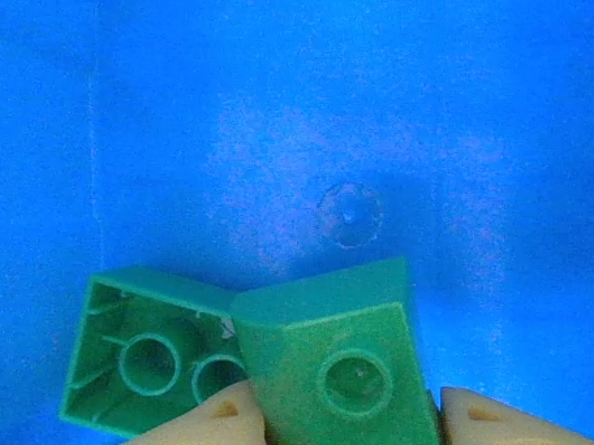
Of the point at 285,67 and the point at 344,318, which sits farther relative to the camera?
the point at 285,67

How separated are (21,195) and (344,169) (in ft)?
0.225

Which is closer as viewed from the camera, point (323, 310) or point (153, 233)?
point (323, 310)

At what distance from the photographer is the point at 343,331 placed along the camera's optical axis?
0.069 m

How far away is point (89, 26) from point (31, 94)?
0.028 meters

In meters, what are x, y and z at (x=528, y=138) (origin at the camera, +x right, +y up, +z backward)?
(0.055, 0.020, -0.116)

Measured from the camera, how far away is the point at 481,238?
0.119m

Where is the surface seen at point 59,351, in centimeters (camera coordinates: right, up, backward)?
(-5.3, -2.9, -11.9)

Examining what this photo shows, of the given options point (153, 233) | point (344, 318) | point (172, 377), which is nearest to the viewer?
point (344, 318)

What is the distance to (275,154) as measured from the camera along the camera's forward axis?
126 millimetres

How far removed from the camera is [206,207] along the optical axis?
0.422ft

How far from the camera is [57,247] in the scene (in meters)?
0.118

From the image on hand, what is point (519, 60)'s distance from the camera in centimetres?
11.6

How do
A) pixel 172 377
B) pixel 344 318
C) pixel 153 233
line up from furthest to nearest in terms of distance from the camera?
pixel 153 233 > pixel 172 377 > pixel 344 318

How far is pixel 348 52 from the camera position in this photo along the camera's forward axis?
0.122m

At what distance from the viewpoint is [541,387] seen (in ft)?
0.385

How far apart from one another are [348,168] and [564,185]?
5.2 cm

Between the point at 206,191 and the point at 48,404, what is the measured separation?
0.058 m

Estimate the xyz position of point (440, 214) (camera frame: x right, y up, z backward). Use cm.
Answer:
(3.4, 0.2, -12.0)

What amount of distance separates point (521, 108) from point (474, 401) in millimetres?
71

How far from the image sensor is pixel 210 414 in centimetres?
8.2

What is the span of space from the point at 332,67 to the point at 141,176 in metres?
0.054

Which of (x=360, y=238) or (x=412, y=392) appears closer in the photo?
(x=412, y=392)
